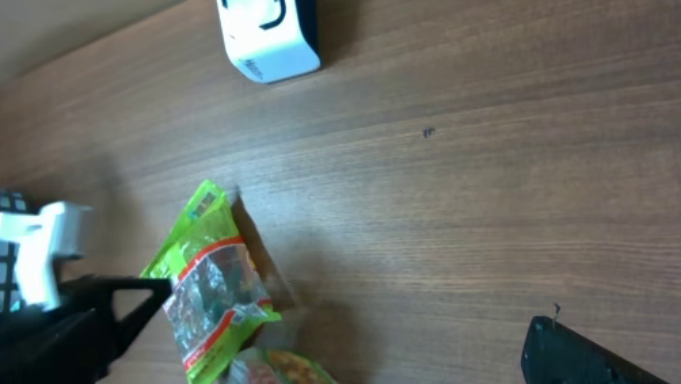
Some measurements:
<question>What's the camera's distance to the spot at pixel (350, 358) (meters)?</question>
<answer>About 0.396 m</answer>
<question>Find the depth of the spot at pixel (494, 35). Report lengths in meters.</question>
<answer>About 0.380 m</answer>
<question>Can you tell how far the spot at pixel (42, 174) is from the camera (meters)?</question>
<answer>About 0.670 m</answer>
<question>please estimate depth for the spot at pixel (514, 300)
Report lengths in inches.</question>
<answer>About 13.6 in</answer>
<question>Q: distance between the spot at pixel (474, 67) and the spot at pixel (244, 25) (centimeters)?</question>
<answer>About 22.0 cm</answer>
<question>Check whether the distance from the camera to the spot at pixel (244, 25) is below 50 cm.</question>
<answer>Yes</answer>
